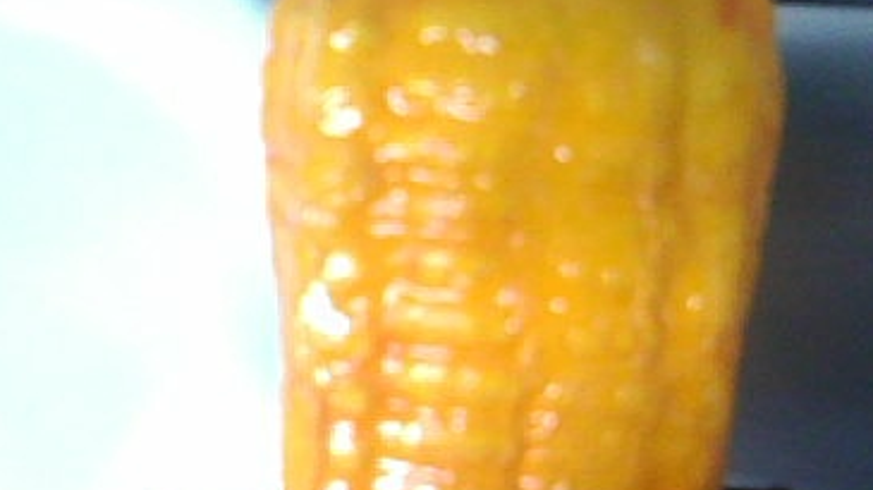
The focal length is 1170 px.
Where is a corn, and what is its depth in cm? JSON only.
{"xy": [524, 75], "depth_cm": 8.3}
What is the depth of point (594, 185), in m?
0.08
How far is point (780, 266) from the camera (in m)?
0.18
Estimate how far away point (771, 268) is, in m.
0.18
